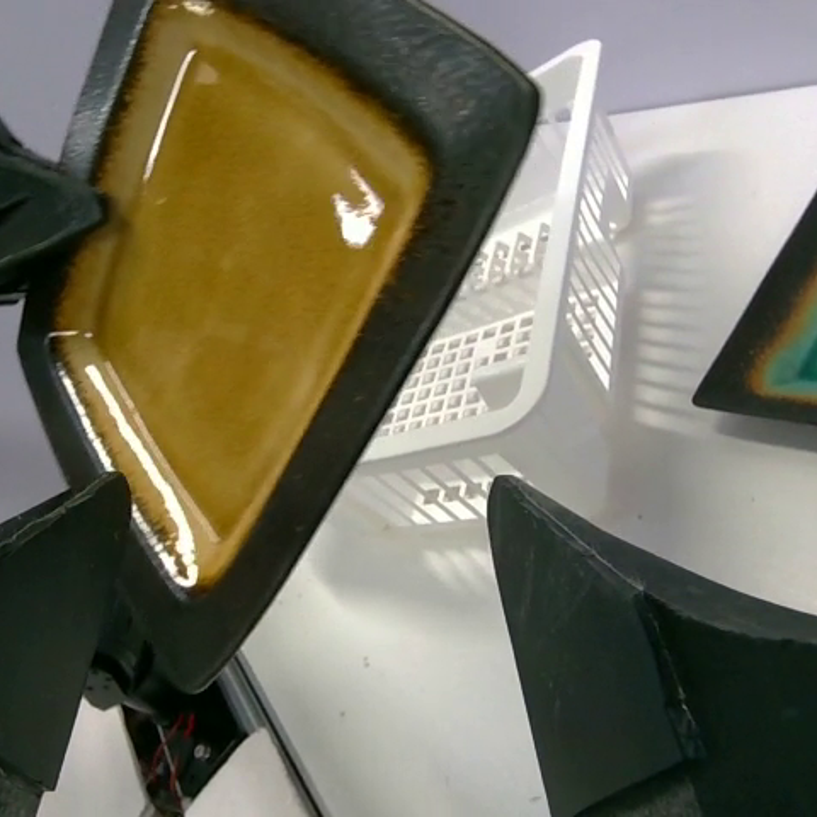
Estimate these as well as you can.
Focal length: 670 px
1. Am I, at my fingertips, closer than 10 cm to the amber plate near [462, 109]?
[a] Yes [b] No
a
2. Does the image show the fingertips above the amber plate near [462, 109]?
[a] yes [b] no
b
